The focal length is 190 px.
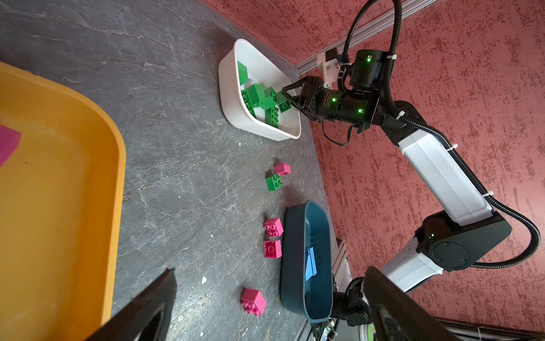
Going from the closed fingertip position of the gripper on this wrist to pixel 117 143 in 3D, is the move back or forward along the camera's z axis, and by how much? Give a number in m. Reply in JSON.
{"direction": "forward", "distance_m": 0.078}

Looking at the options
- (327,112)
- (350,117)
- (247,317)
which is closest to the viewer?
(247,317)

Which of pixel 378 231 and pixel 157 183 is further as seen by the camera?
pixel 378 231

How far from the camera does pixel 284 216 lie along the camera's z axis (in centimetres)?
50.1

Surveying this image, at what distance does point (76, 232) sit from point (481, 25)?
975 millimetres

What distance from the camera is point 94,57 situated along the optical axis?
0.23m

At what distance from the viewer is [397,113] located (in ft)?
1.07

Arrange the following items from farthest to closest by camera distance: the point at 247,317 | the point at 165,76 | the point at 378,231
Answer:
the point at 378,231, the point at 247,317, the point at 165,76

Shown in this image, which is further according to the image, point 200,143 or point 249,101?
point 249,101

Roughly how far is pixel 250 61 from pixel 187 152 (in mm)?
251

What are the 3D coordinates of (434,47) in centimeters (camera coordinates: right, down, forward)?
(52.2, -36.1, 60.7)

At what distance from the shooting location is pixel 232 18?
19.68 inches

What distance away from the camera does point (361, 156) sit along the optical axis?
76.3cm

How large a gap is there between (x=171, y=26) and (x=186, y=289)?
1.278ft

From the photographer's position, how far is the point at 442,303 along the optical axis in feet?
2.24

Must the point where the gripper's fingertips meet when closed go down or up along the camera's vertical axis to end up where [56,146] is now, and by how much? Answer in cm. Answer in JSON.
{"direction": "up", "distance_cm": 7.1}

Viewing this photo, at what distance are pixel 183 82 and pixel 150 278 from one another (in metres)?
0.28

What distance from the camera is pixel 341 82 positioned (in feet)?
1.34

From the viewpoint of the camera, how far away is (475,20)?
1.812ft

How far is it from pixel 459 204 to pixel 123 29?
57.5 cm

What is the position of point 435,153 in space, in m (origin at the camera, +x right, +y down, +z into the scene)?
(0.280, -0.024, 0.324)

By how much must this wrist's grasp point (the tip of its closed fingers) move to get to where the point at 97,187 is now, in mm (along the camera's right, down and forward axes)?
(-165, -35, 89)

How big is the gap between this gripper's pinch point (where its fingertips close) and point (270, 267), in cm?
35.3

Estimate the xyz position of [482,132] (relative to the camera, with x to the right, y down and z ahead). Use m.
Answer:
(0.639, -0.102, 0.574)

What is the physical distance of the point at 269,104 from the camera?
480 mm

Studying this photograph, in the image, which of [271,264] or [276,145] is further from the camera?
[276,145]

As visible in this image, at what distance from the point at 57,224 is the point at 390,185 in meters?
0.85
